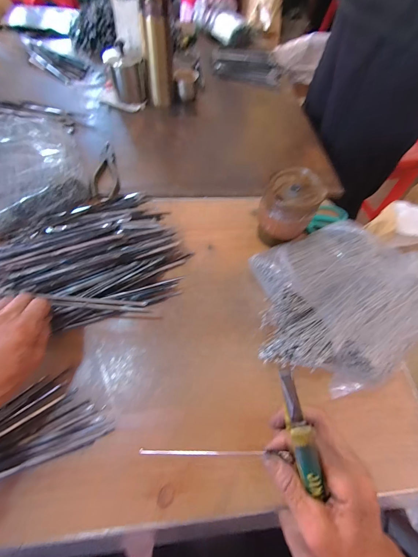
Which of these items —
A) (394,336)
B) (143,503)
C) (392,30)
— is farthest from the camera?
(392,30)

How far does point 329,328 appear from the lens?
0.299 metres

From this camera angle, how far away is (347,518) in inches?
7.17

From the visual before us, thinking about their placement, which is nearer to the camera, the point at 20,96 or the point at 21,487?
the point at 21,487

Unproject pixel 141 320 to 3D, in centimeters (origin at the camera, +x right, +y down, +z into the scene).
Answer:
(-10.0, 6.2, 36.2)

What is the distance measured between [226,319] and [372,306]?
19.3cm

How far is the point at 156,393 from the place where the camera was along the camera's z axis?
0.320 meters

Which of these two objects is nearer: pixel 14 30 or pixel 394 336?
pixel 394 336

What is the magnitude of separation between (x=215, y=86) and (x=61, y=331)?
2.417 feet

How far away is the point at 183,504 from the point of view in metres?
0.270

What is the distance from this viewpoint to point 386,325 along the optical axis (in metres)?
0.305

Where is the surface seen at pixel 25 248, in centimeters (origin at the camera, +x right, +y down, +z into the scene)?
(-25.7, -4.2, 34.4)

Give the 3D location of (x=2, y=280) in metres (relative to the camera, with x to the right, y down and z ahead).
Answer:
(-0.269, 0.003, 0.321)

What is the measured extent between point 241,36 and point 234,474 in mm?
1156

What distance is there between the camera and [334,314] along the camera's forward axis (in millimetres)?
315

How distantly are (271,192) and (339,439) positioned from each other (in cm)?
31.2

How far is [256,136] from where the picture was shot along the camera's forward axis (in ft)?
1.922

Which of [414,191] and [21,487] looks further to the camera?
[414,191]

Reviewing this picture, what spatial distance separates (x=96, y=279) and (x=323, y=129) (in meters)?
0.681

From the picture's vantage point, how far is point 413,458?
30.6 centimetres

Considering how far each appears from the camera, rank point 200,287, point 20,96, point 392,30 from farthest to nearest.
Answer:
point 20,96 → point 392,30 → point 200,287

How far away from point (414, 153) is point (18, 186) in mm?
1220

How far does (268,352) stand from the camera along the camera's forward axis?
31.1cm
